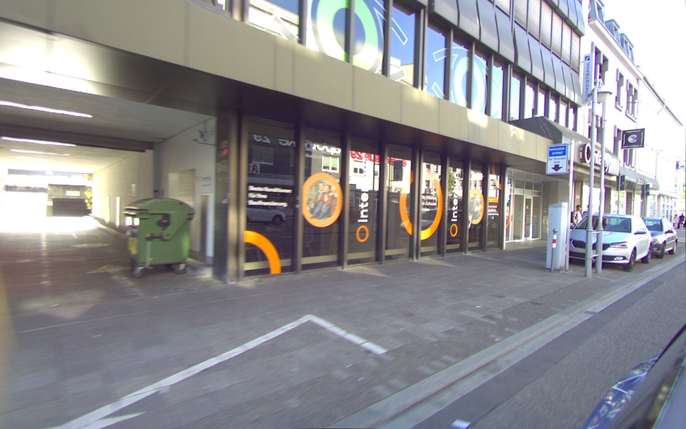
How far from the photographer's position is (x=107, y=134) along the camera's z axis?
9185 millimetres

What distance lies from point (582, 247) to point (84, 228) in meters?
19.4

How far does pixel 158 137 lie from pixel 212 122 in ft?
11.7

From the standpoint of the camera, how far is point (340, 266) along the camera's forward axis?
7.88 m

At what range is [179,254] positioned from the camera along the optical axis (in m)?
6.88

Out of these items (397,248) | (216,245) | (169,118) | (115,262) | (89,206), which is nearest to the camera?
(216,245)

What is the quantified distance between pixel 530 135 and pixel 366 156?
16.9 ft

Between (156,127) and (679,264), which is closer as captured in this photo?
(156,127)

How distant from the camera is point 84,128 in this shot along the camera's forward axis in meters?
8.56

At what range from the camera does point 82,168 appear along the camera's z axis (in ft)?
68.1

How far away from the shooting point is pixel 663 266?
10.0 meters

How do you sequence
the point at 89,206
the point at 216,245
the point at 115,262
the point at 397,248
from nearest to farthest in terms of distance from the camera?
the point at 216,245 → the point at 115,262 → the point at 397,248 → the point at 89,206

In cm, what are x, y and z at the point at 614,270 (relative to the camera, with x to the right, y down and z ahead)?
(696, 145, 895)

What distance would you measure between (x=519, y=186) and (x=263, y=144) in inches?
522

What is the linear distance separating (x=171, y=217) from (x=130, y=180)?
7986 mm

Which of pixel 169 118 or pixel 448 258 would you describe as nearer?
pixel 169 118

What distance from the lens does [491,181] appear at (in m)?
13.3

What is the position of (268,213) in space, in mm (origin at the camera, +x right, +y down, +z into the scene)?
(-2731, 103, 13901)

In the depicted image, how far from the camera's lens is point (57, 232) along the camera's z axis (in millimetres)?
13884

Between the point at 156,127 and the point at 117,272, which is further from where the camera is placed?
the point at 156,127

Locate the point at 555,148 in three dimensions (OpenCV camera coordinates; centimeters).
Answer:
(563, -153, 921)

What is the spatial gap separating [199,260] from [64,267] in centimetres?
272

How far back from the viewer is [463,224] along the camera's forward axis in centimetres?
1127
